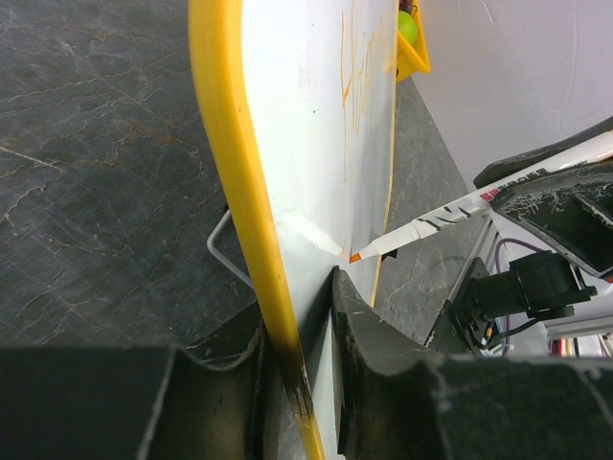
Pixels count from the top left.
to line up with the gripper, the marker at 595,150 should go in the frame to the left.
To reach the board at 294,80, the marker at 595,150 would have to move horizontally in the image, toward the left.
depth from camera, the marker at 595,150 vs the board at 294,80: farther
